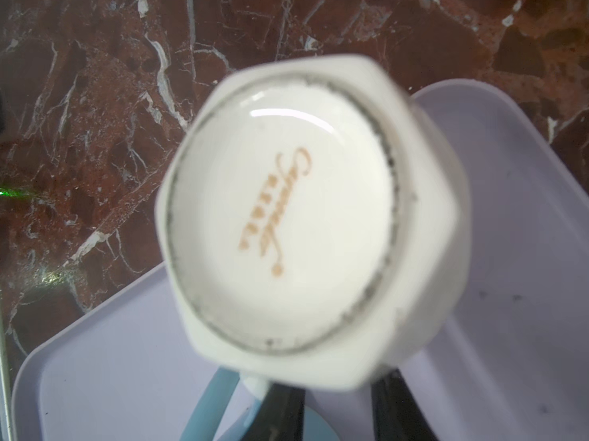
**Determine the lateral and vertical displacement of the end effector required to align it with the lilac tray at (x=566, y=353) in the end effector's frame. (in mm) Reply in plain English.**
The sideways and vertical offset from the gripper's axis to the lilac tray at (x=566, y=353) is 106 mm right and 24 mm down.

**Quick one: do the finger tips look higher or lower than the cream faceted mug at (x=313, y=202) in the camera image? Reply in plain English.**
The finger tips are lower in the camera image.

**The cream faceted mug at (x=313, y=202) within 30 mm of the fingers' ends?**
No

